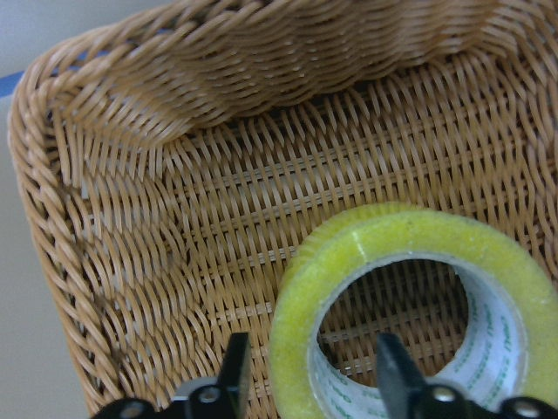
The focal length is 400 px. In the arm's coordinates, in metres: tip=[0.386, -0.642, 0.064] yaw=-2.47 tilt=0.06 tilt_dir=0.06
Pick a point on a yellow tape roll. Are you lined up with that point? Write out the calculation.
Yellow tape roll: pixel (506, 357)
Where the gripper would land: (312, 346)
Error right in the picture ~ 0.089 m
Error up in the picture ~ -0.010 m
Picture right, in the arm's axes = (cos(yaw), sin(yaw)) = (cos(-2.47), sin(-2.47)) = (-0.783, -0.622)
Picture up, in the arm's axes = (-sin(yaw), cos(yaw)) = (0.622, -0.783)
Move = error right * picture right + error up * picture up = 0.089 * (-0.783, -0.622) + (-0.010) * (0.622, -0.783) = (-0.076, -0.048) m
Target = tip + move = (0.386, -0.642) + (-0.076, -0.048) = (0.310, -0.690) m
Distance to move = sqrt((-0.076)**2 + (-0.048)**2) = 0.090 m
Lined up (within 0.02 m)? 0.090 >= 0.02, so no
